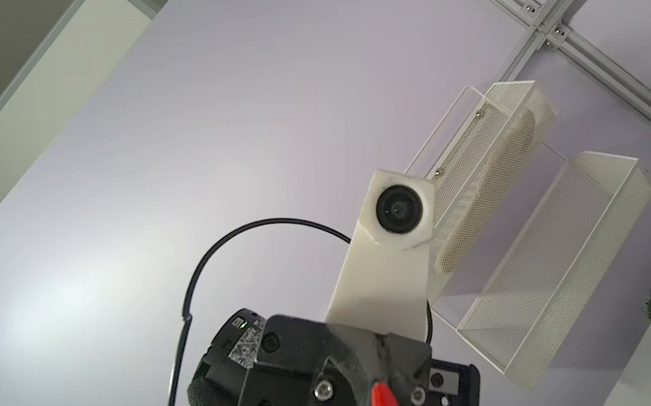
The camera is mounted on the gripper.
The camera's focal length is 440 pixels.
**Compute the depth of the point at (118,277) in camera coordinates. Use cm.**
78.3cm.

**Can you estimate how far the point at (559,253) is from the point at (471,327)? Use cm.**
17.4cm.

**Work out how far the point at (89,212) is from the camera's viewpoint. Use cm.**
79.6cm.

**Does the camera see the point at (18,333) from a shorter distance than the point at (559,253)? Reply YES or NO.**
NO.

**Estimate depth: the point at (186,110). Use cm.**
78.8cm.

